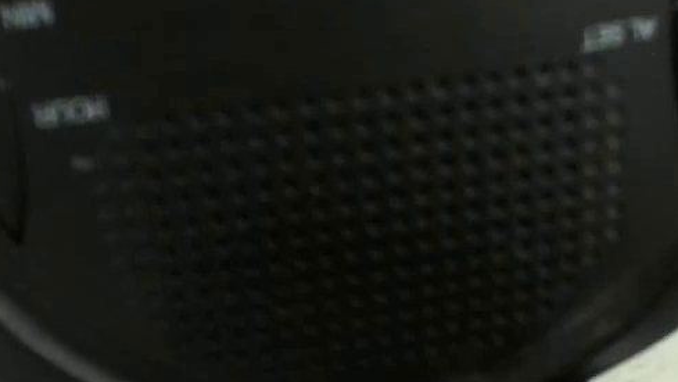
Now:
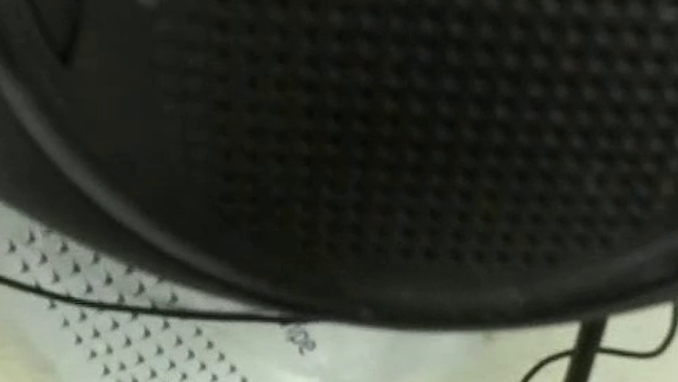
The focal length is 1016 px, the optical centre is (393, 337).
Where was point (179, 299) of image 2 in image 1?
out of view
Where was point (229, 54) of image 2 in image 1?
moved
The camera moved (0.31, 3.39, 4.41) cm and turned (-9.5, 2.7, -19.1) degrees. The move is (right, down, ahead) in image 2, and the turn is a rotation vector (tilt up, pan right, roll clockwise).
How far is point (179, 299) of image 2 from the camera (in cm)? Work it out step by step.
Match in image 1: out of view, so can't triangulate
Depth by eye ≈ 17.6 cm
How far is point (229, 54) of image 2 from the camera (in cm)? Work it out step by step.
Match in image 1: it moved, so can't triangulate
Depth by eye ≈ 10.2 cm
